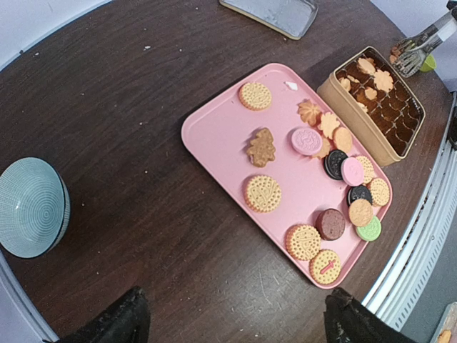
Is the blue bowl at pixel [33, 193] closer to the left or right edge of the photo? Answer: left
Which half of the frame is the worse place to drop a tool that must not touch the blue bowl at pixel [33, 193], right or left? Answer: left
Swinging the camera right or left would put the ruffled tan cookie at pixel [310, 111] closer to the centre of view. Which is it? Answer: right
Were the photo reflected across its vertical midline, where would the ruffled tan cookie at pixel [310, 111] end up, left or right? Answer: left
